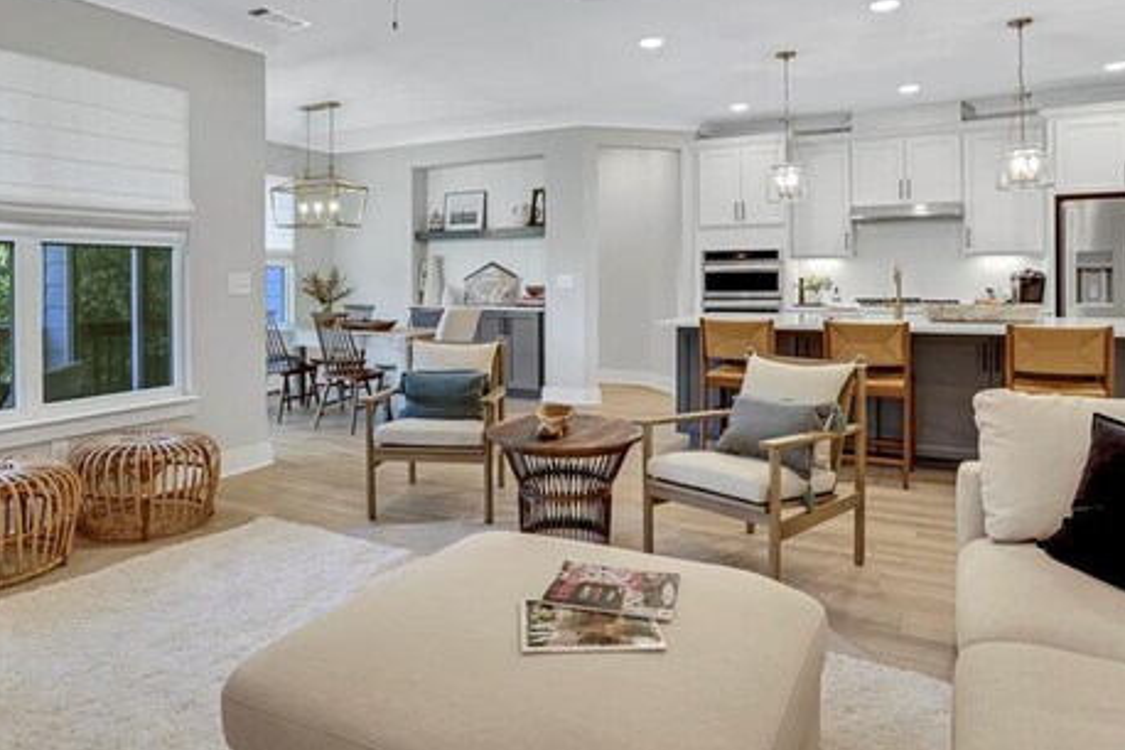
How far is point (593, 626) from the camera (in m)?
1.73
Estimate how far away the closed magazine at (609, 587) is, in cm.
193.0
